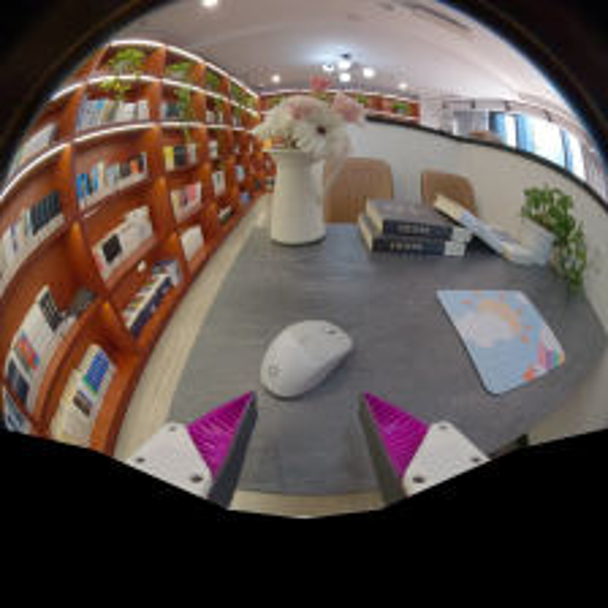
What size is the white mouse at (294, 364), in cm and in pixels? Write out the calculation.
Physical size ~ 9.5 cm
Endpoints: (270, 389), (333, 326)
Size in the image = sqrt((333 - 270)**2 + (389 - 326)**2) = 89 px
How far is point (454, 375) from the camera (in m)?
0.228
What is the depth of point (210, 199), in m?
2.118
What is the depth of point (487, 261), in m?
0.445
